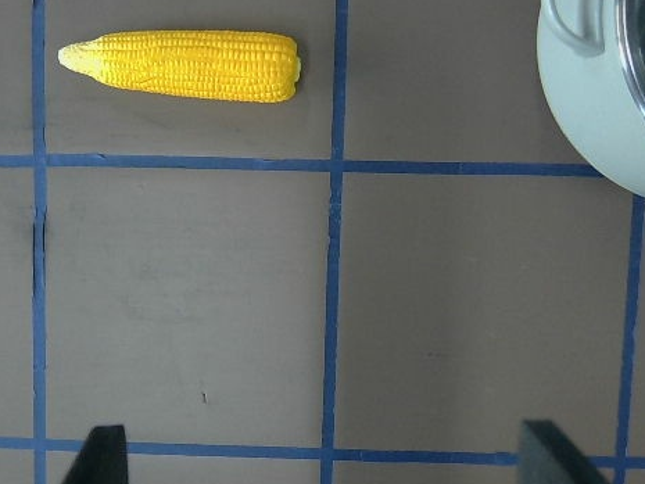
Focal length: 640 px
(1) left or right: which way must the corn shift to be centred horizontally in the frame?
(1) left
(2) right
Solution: (2) right
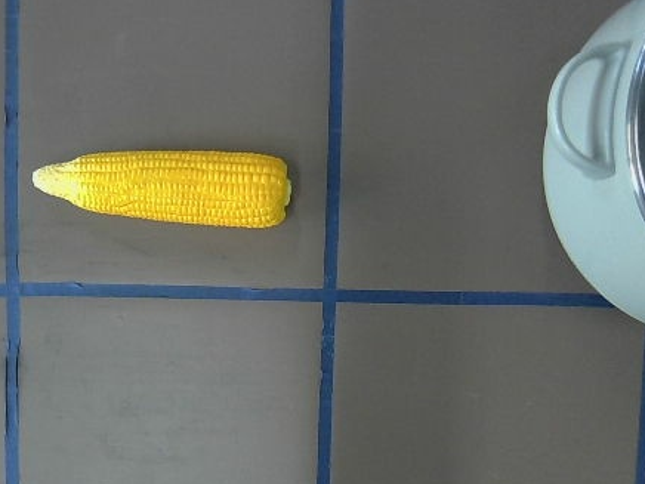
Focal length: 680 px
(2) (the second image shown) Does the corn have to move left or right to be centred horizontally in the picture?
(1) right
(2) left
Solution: (1) right
